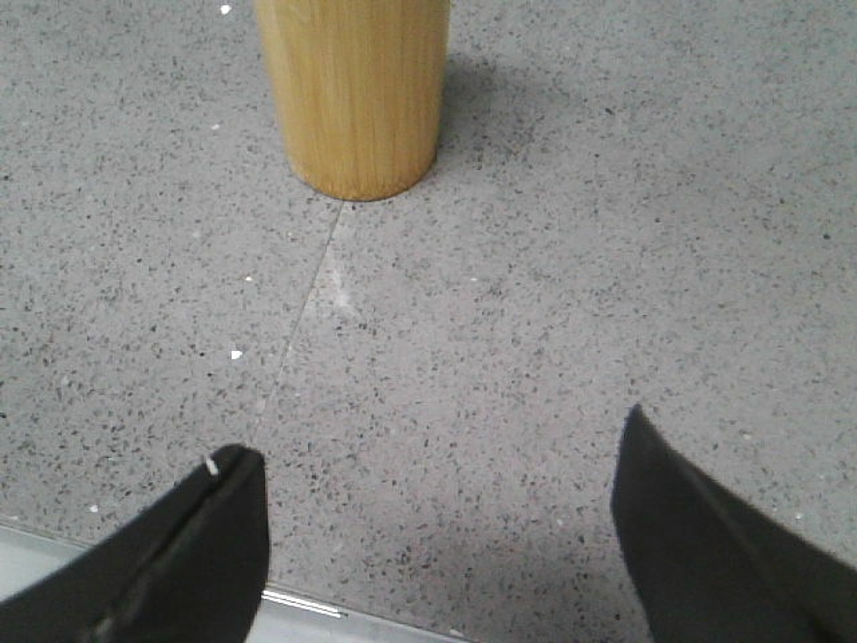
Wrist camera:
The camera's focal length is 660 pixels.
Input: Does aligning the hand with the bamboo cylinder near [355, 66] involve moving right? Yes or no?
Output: No
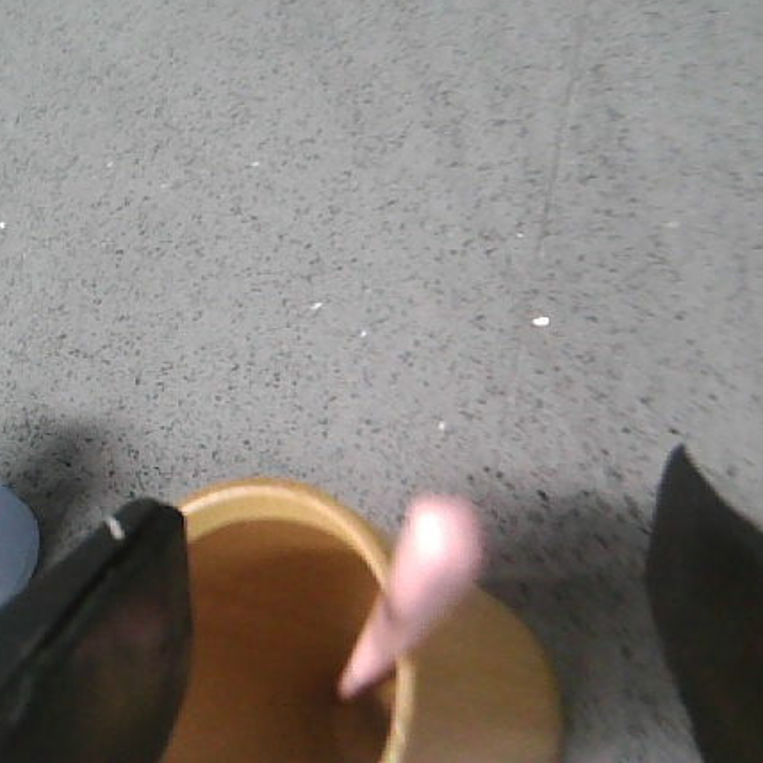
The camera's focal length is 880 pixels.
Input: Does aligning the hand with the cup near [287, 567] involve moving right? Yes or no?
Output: No
